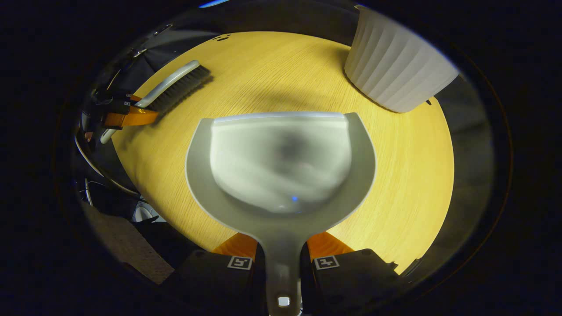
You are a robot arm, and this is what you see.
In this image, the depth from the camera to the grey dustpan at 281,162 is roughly 170 mm.
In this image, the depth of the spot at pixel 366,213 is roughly 178 mm.
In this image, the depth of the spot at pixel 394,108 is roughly 193 mm.
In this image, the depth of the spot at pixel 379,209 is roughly 178 mm.
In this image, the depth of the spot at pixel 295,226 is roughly 122 mm.
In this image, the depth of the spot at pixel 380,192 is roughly 186 mm.
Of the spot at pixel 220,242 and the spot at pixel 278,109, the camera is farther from the spot at pixel 278,109.
